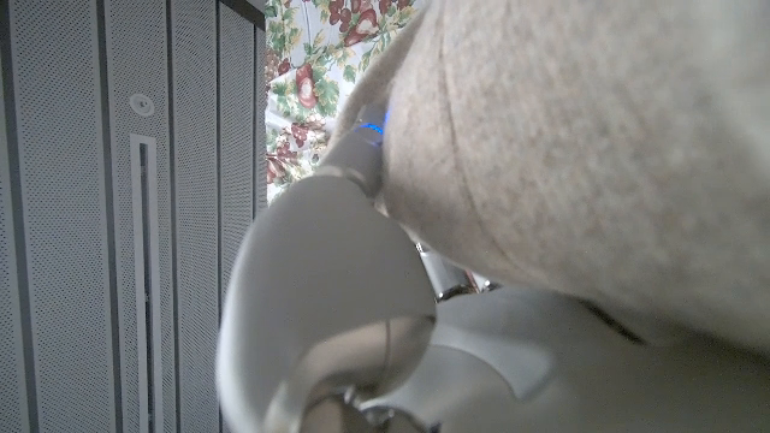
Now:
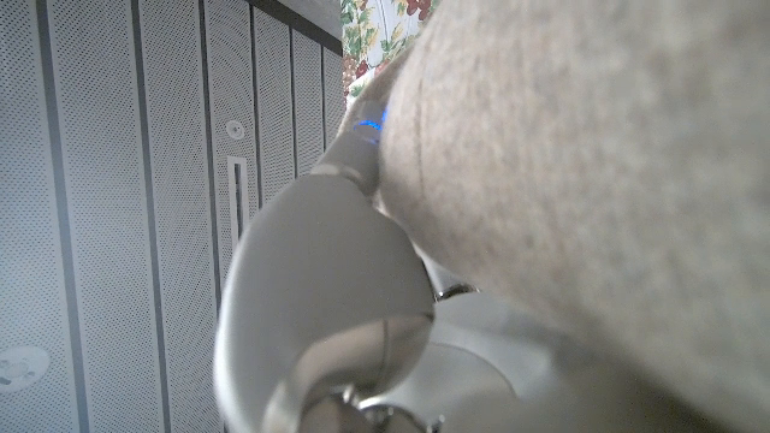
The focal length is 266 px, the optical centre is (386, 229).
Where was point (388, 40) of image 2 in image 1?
[310, 44]
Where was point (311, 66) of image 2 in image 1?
[241, 40]
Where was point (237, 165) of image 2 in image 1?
[143, 145]
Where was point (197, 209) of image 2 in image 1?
[87, 193]
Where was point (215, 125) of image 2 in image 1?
[115, 99]
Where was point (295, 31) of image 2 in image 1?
[222, 4]
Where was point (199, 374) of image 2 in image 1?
[85, 382]
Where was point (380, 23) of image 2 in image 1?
[304, 25]
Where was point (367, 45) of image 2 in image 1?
[291, 43]
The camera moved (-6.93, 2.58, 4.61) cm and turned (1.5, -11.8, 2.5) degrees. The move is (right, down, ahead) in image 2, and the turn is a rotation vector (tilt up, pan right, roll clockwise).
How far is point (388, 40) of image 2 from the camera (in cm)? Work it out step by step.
In image 1: (310, 44)
Lens distortion: small, but non-square pixels can throw off triangulation
Depth by eye ~ 65.0 cm
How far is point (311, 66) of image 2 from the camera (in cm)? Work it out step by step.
In image 1: (241, 40)
Lens distortion: small, but non-square pixels can throw off triangulation
Depth by eye ~ 145.7 cm
